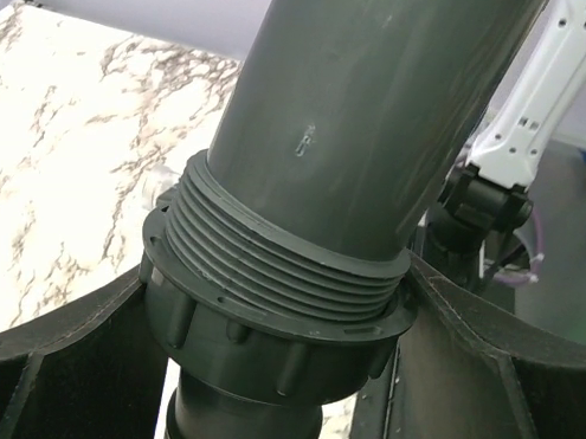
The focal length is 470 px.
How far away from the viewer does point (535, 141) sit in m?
0.414

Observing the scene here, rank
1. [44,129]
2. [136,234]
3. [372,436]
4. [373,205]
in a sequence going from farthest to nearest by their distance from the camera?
1. [44,129]
2. [136,234]
3. [373,205]
4. [372,436]

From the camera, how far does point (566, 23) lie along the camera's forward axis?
1.158 ft

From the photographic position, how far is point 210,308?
96mm

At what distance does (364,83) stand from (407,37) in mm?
11

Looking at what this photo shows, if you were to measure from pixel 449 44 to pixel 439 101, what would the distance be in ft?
0.034

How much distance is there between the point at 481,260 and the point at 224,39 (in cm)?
55.9

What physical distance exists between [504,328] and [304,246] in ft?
0.131

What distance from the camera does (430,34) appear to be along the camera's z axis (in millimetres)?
80

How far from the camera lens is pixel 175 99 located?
69.1 centimetres

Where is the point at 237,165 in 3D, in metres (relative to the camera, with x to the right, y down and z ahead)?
(-0.011, -0.011, 0.093)

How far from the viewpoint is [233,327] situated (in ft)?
0.288

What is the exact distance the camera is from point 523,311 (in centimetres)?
53.2

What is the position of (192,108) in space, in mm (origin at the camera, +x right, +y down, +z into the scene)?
(-148, -165, 684)

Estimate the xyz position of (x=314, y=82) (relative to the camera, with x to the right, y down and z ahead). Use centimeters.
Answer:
(0.4, -2.6, 8.6)

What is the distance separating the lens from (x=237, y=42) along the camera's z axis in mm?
797

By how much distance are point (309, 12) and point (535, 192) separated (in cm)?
65.8

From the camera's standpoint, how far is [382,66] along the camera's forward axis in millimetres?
82

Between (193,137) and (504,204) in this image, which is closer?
(504,204)

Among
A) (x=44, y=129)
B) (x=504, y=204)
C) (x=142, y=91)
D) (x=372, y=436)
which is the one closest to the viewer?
(x=372, y=436)

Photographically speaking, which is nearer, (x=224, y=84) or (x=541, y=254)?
(x=541, y=254)

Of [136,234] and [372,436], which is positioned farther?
[136,234]

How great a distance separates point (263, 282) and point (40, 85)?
28.41 inches
